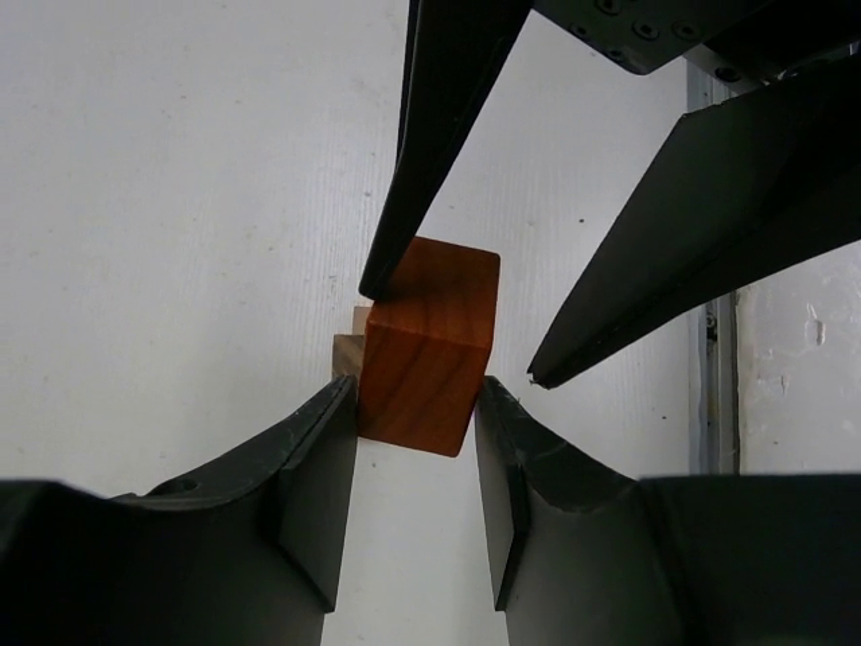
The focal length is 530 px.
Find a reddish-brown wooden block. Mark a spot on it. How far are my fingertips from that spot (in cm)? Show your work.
Where the fingertips would meet: at (413, 387), depth ≈ 14.9 cm
Reddish-brown wooden block: at (428, 333), depth ≈ 12.3 cm
Ahead = object depth - fingertip depth = 12.3 - 14.9 = -2.6 cm
Right of the fingertips ≈ 0.4 cm
Down from the fingertips ≈ -1.6 cm
Straight-line distance = sqrt(ahead^2 + right^2 + down^2) = sqrt((-2.6)^2 + 0.4^2 + (-1.6)^2) = 3.1 cm
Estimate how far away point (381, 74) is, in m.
0.410
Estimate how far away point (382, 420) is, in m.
0.143
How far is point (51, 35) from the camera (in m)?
0.420
